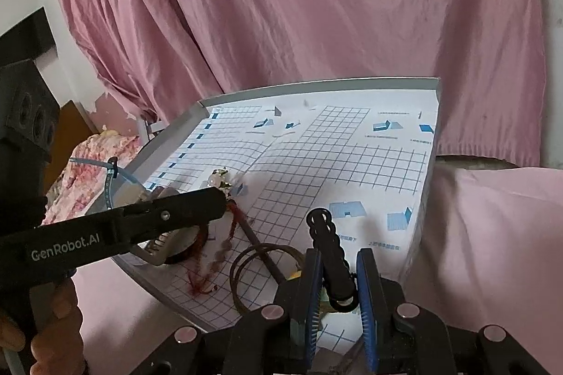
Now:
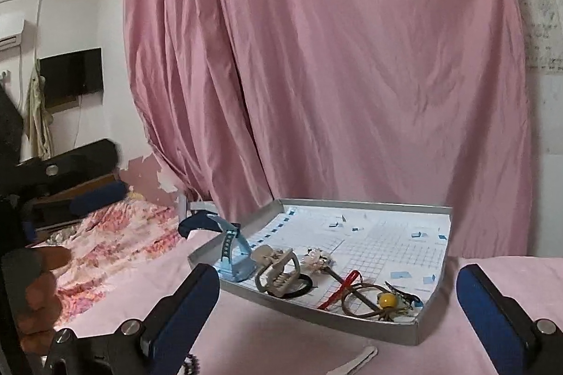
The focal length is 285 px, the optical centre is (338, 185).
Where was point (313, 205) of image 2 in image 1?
[241, 100]
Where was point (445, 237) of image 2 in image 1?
[430, 127]
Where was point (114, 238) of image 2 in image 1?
[89, 188]
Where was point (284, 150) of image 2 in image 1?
[230, 41]
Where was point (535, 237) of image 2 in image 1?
[549, 128]
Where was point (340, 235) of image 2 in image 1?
[265, 139]
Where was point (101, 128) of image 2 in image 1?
[62, 81]
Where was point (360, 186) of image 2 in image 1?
[325, 67]
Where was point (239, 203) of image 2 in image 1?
hidden
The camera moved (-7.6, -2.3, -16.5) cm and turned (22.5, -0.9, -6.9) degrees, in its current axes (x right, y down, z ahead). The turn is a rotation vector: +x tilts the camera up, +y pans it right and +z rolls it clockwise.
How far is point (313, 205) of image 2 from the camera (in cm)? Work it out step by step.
In image 1: (241, 100)
Lens distortion: too large to triangulate
Depth ≈ 54.6 cm
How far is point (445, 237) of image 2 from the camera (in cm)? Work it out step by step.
In image 1: (430, 127)
Lens distortion: too large to triangulate
Depth ≈ 39.9 cm
